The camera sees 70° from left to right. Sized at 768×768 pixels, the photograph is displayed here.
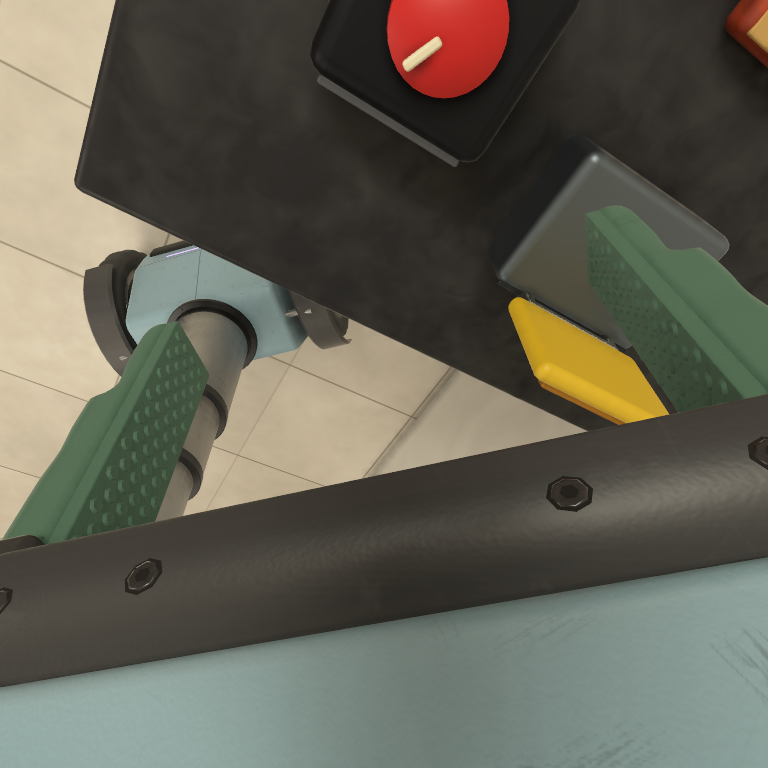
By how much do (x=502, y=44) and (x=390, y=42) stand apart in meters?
0.063

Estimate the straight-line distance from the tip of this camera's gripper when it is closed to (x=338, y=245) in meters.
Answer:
0.335

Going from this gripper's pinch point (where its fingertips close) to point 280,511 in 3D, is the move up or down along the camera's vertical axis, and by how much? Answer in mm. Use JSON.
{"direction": "down", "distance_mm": 39}

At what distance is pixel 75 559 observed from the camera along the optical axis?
0.071 m

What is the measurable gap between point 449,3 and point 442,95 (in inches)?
1.82

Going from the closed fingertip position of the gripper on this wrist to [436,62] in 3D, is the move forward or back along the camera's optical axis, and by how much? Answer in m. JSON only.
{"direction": "forward", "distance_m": 0.159}

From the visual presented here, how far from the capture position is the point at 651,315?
0.354 feet

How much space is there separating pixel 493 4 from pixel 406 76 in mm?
58

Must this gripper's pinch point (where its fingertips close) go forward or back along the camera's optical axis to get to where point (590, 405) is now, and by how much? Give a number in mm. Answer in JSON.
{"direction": "forward", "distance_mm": 201}

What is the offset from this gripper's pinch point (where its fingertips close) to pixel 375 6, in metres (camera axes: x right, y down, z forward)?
(-0.004, -0.191, 0.162)

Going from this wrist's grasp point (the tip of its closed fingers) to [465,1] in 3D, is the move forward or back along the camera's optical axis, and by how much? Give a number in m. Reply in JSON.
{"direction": "forward", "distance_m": 0.142}

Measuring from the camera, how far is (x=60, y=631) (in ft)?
0.206

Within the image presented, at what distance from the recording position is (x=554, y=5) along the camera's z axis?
12.38 inches

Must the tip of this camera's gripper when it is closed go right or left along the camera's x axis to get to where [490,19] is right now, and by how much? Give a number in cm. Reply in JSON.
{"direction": "right", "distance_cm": 5.9}

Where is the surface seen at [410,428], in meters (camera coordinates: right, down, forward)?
(0.091, 0.153, 1.889)

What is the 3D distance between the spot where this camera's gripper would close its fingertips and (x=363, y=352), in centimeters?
155.2

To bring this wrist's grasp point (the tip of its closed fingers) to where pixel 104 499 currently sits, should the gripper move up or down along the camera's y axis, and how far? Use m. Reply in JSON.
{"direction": "down", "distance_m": 0.045}

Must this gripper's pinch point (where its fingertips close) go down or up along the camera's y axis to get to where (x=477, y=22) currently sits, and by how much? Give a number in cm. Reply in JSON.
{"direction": "up", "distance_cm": 17.3}

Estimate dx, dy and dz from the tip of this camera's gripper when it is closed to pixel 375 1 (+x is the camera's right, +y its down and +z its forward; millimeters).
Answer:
(-4, -193, 160)

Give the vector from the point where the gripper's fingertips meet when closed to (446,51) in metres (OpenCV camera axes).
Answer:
(0.036, -0.162, 0.154)
